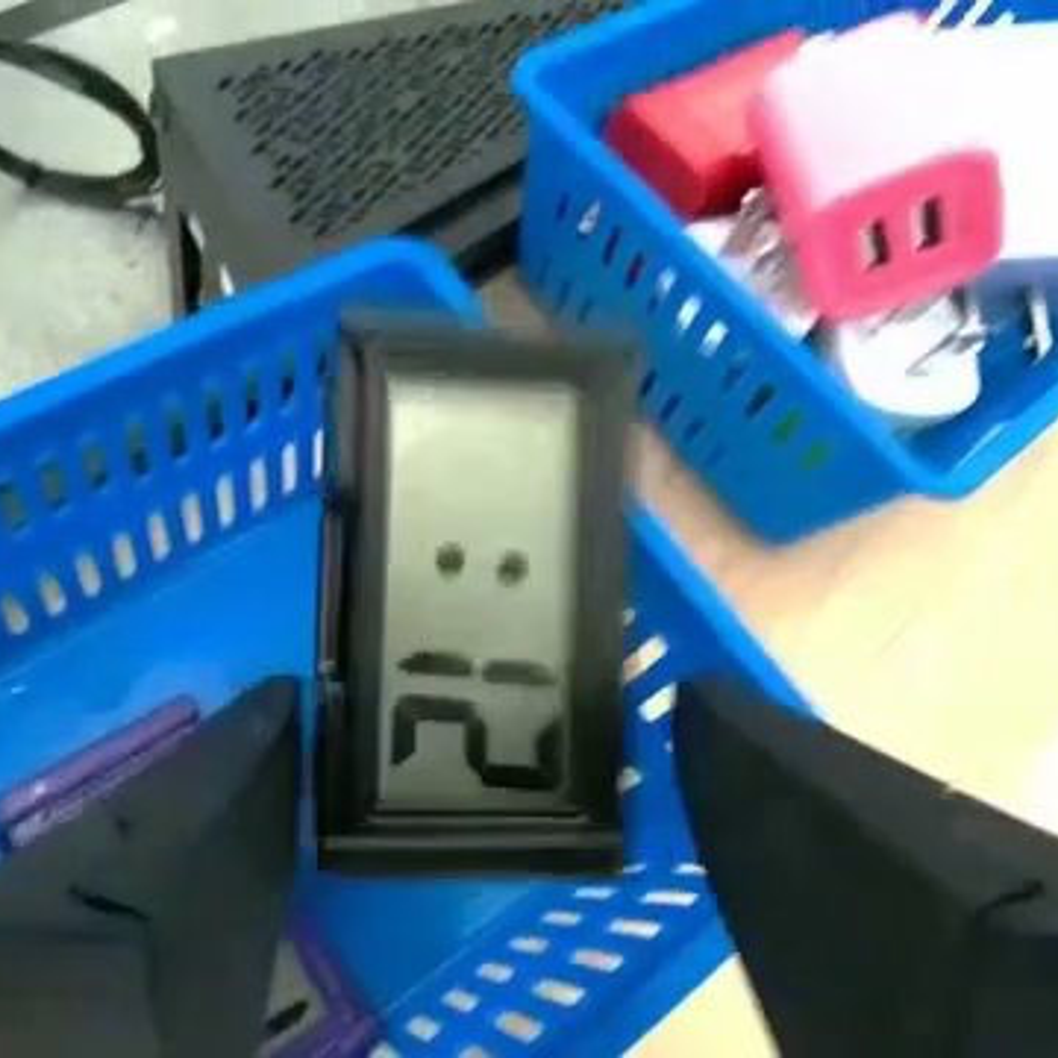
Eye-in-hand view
Need to know how long the black small-screened clock seen at (465, 633) is before moving on. Round it. Tell me briefly.

0.05 meters end to end.

What's the minimum gripper opening that fits around the black small-screened clock seen at (465, 633)? Round it. Answer in a sentence.

My estimate is 0.03 meters.

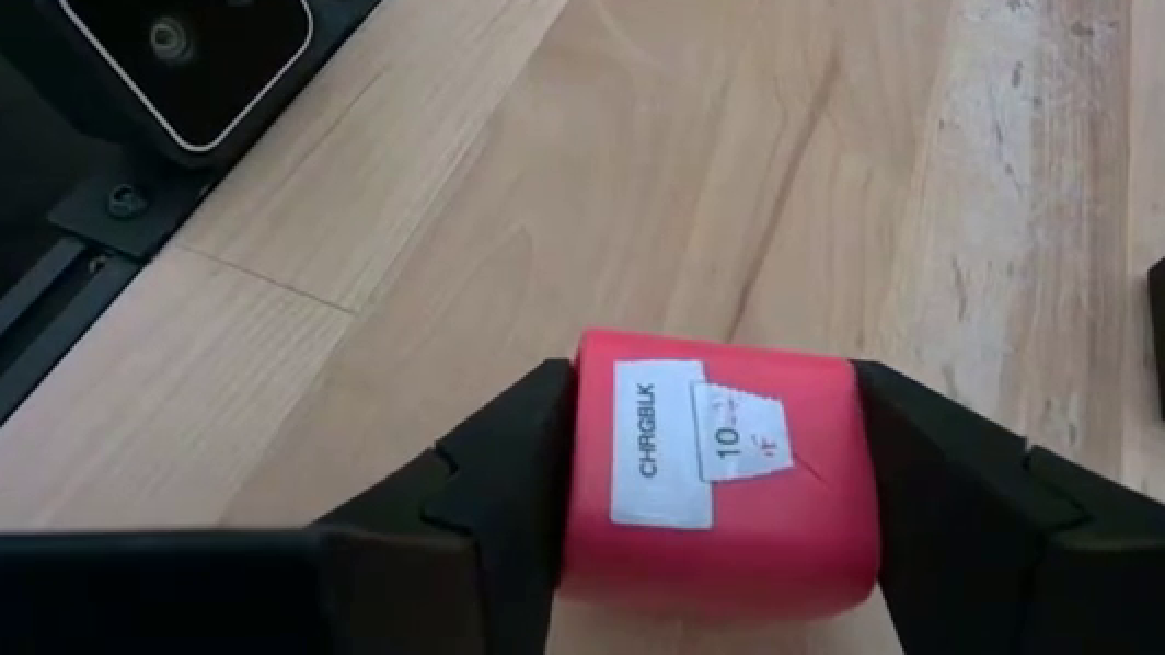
What's the minimum gripper opening that fits around the red block seen at (723, 463)? Round it. Answer in a sentence.

My estimate is 0.04 meters.

